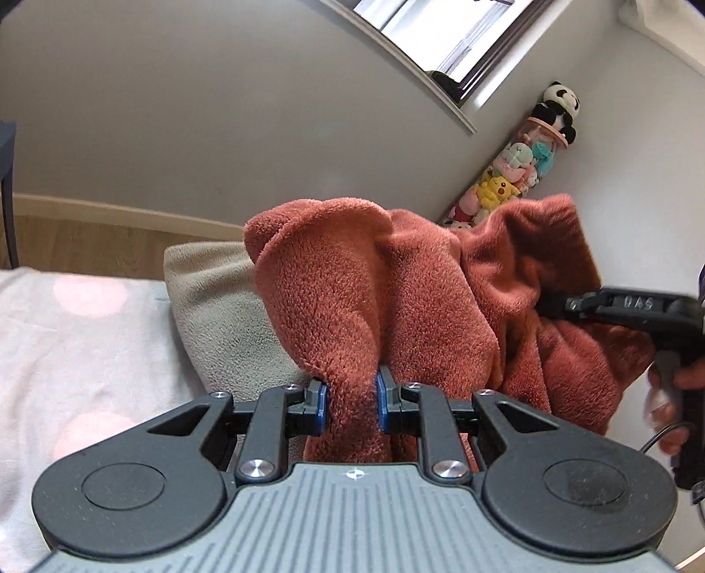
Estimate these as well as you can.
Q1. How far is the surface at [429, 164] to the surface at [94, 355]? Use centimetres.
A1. The distance is about 144.7 centimetres.

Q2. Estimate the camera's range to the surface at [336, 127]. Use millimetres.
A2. That's 1009 millimetres.

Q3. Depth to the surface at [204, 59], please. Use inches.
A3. Its depth is about 24.9 inches.

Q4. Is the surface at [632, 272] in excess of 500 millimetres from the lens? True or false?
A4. true

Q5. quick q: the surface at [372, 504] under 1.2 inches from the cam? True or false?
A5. false

